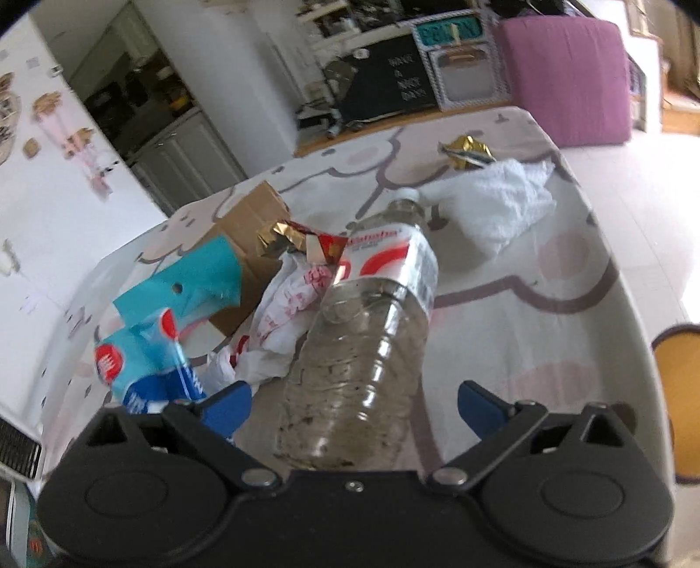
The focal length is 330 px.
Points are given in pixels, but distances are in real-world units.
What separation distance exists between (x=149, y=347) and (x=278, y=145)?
2193 mm

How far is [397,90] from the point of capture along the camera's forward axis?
5.426 feet

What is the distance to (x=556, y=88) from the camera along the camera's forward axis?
1166 millimetres

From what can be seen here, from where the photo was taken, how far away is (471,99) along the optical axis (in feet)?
5.05

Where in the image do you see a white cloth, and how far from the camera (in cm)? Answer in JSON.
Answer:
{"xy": [498, 201], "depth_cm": 22.1}

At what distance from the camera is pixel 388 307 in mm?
142

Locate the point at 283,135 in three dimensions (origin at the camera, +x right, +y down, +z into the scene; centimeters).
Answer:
(-50.3, -114.9, 196.7)

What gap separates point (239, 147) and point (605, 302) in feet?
7.96

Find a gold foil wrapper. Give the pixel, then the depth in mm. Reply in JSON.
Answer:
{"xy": [285, 236], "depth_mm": 217}

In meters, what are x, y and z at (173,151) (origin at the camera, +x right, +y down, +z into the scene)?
(-1.485, -1.233, 2.115)

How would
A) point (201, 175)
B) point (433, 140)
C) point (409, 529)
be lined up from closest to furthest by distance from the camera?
point (409, 529)
point (433, 140)
point (201, 175)

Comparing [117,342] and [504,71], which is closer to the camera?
[117,342]

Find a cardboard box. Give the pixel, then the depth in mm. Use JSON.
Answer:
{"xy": [245, 245], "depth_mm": 291}

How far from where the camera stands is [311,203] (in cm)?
39.5

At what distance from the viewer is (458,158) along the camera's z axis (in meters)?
0.32

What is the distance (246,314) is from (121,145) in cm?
365.7

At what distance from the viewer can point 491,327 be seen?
20.0 centimetres

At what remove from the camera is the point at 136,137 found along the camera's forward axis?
7.995 ft

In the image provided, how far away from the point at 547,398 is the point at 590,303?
2.80 inches

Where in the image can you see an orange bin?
(682,393)

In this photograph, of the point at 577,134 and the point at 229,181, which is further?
the point at 229,181

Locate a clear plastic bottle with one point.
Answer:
(362,350)
